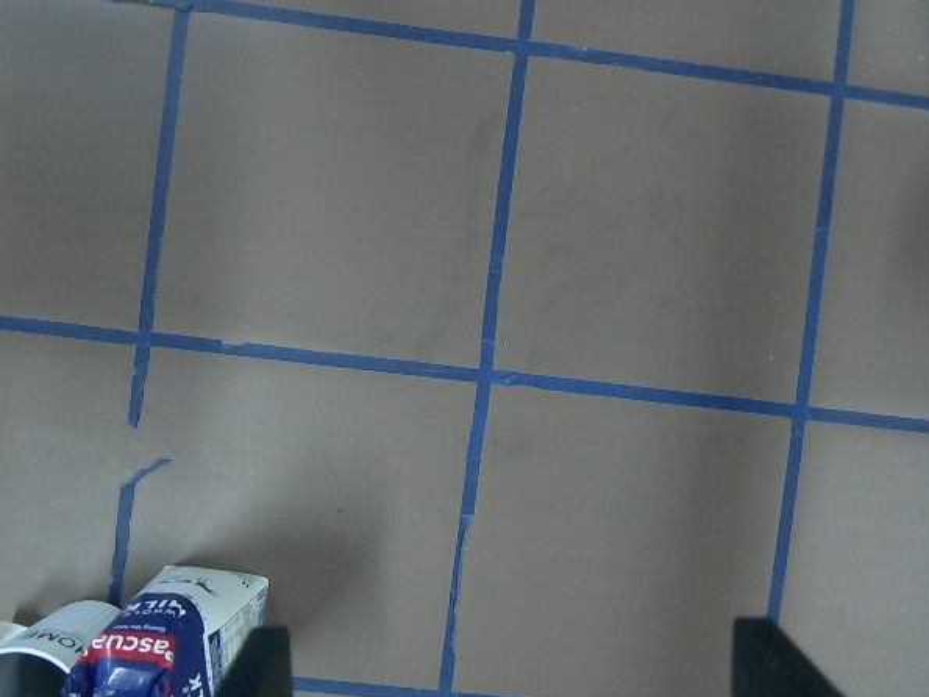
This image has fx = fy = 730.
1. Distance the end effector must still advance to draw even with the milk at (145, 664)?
18.9 cm
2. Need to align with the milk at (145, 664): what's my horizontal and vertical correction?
left 16.5 cm, down 10.8 cm
